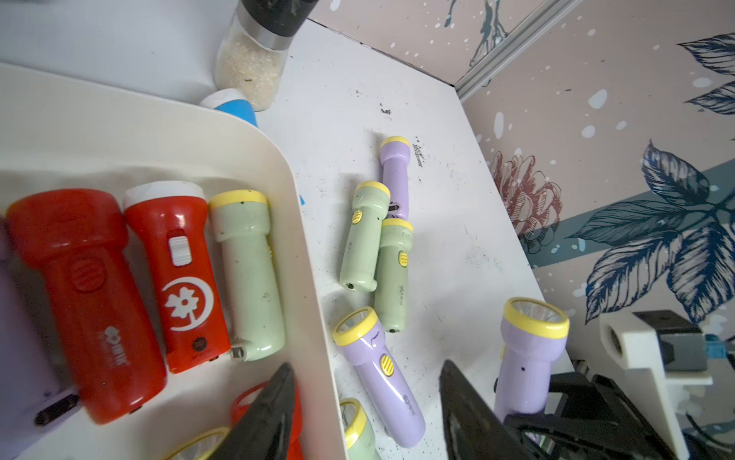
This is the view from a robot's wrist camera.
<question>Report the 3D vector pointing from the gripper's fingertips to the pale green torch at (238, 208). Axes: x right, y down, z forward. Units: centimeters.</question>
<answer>(-9.8, -6.2, 10.3)</answer>
